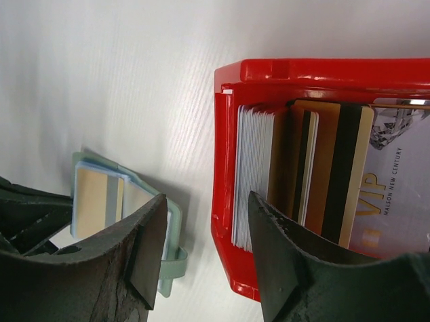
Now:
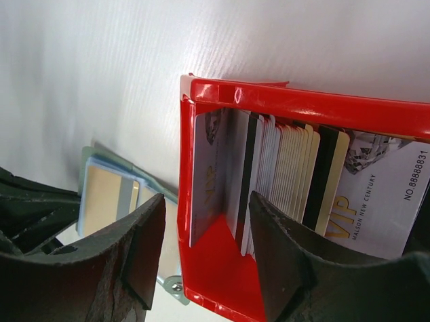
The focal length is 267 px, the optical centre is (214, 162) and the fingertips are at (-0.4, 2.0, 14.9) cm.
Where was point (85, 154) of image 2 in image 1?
[75, 159]
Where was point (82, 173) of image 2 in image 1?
[73, 177]
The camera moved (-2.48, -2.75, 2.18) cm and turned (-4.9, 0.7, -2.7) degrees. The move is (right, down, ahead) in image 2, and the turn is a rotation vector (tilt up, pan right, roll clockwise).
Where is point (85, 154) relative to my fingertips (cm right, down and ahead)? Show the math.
In image 1: (75, 159)
Lens distortion: small
Corrected for the turn = (75, 159) rotated by (4.9, -0.7, 2.7) degrees = (71, 129)
Shift in y = 129 - 154 = -25 px
Pixels from centre = 129 - 162 = -33 px
Depth = (focal length × move down - pixels from centre × move ahead) / shift = (267 × (-2.75) - (-33) × 2.18) / (-25) = (-734.25 - (-71.94)) / (-25) = -662.31 / (-25) = 26.5 cm
Right of the camera = (x - centre x) × depth / focal length = (85 - 214) × 26.5 / 267 = -12.8 cm
Down from the camera = (y - centre y) × depth / focal length = (154 - 162) × 26.5 / 267 = -0.8 cm
Offset = (right, down, depth) - fingertips = (-12.8, -0.8, 26.5) - (-0.4, 2.0, 14.9) = (-12.4, -2.8, 11.6) cm
If I closed now, would that point be between the fingertips? no
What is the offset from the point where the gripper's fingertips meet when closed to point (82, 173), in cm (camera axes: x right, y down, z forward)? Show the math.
In image 1: (73, 177)
Lens distortion: small
Corrected for the turn = (73, 177) rotated by (4.9, -0.7, 2.7) degrees = (69, 147)
Shift in y = 147 - 173 = -26 px
Pixels from centre = 147 - 162 = -15 px
Depth = (focal length × move down - pixels from centre × move ahead) / shift = (267 × (-2.75) - (-15) × 2.18) / (-26) = (-734.25 - (-32.7)) / (-26) = -701.55 / (-26) = 27.0 cm
Right of the camera ≈ -13.5 cm
Down from the camera ≈ 1.1 cm
Offset = (right, down, depth) - fingertips = (-13.5, 1.1, 27.0) - (-0.4, 2.0, 14.9) = (-13.1, -0.9, 12.1) cm
If I closed now, would that point be between the fingertips? no
